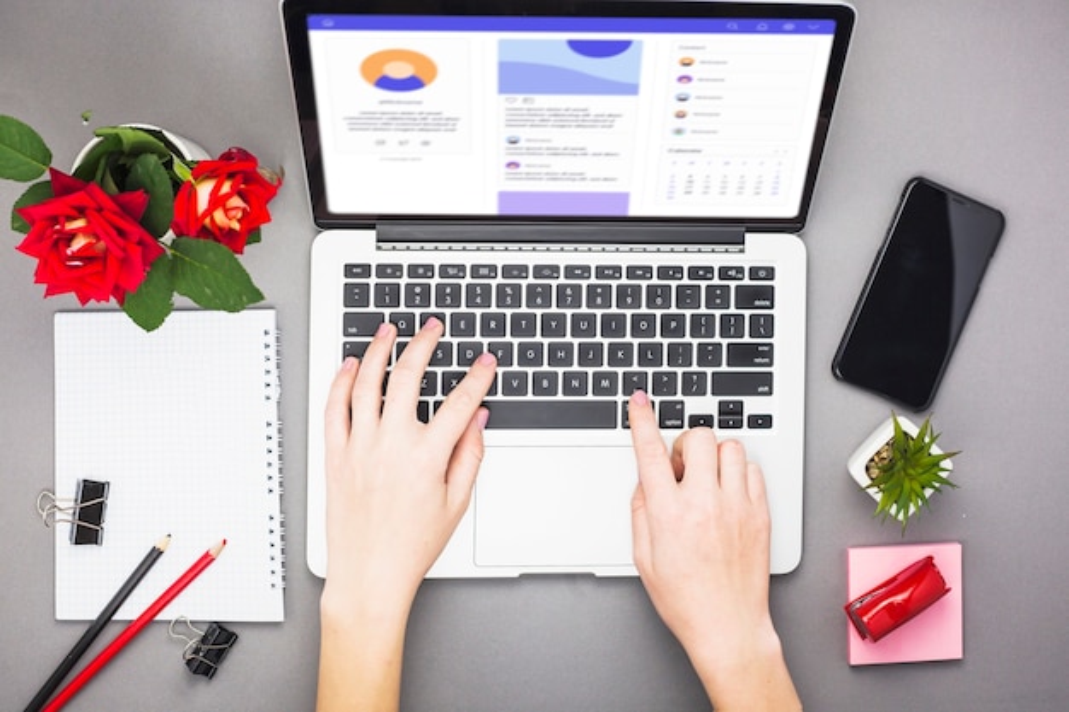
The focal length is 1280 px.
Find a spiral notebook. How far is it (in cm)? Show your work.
Location: (171, 460)
Edge pixels: (157, 330), (192, 617)
Apparent size = sqrt((192 - 157)**2 + (617 - 330)**2) = 289 px
True size ~ 18.6 cm
Depth = focal length * true size / apparent size = 1280 * 18.6 / 289 = 82.4 cm
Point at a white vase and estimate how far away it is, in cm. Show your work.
Location: (875, 446)
Edge pixels: (851, 473), (938, 446)
Apparent size = sqrt((938 - 851)**2 + (473 - 446)**2) = 91 px
True size ~ 5.9 cm
Depth = focal length * true size / apparent size = 1280 * 5.9 / 91 = 83.0 cm
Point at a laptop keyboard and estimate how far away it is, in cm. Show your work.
Location: (584, 337)
Edge pixels: (345, 313), (772, 357)
Apparent size = sqrt((772 - 345)**2 + (357 - 313)**2) = 429 px
True size ~ 27.3 cm
Depth = focal length * true size / apparent size = 1280 * 27.3 / 429 = 81.5 cm
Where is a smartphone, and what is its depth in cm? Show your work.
Location: (917, 294)
Edge pixels: (878, 393), (960, 193)
Apparent size = sqrt((960 - 878)**2 + (393 - 193)**2) = 216 px
True size ~ 14.1 cm
Depth = focal length * true size / apparent size = 1280 * 14.1 / 216 = 83.6 cm
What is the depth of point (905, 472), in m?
0.817
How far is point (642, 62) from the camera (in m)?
0.752
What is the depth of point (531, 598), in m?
0.838
